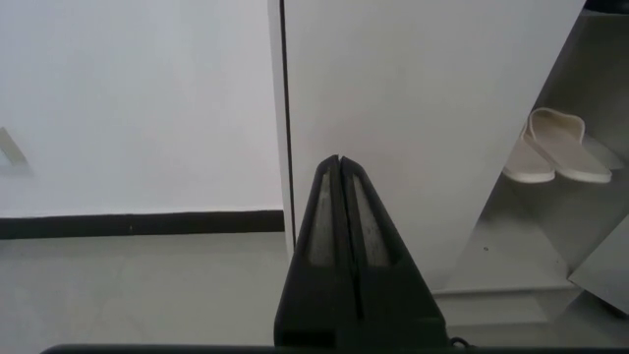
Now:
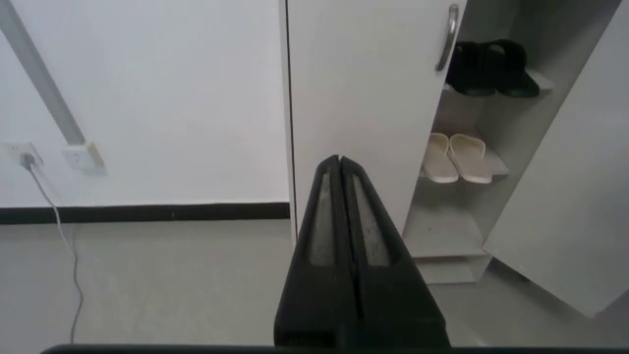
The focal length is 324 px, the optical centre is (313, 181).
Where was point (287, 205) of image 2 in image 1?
[281, 213]
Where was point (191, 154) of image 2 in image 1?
[145, 145]
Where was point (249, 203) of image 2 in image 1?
[231, 211]
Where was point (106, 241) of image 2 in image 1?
[37, 264]
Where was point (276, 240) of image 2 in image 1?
[268, 262]
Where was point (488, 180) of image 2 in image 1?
[606, 178]
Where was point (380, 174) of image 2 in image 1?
[437, 167]
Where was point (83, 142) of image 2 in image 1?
out of view
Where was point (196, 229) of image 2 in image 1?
[160, 247]
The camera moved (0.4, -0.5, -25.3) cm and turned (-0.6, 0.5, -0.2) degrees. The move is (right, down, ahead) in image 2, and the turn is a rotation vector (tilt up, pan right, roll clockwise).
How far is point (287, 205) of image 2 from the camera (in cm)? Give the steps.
Same point in image 1: (281, 213)
Lens distortion: small
Without the rotation = (281, 213) rotated by (0.6, -0.5, 0.2) degrees = (278, 209)
Disparity in x = 278 - 287 = -9 px, too small to triangulate
Depth ≈ 97.5 cm
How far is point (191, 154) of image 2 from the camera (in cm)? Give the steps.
Same point in image 1: (145, 145)
Lens distortion: small
Without the rotation = (145, 145) rotated by (0.6, -0.5, 0.2) degrees = (141, 141)
Disparity in x = 141 - 191 = -50 px
Pixels from centre = 141 - 313 = -172 px
Depth = (focal length · move right - pixels from centre · move ahead) / disparity = (324 · 0.4 - (-172) · (-25.3)) / (-50) = (129.6 - 4351.6) / (-50) = -4222 / (-50) = 84.4 cm
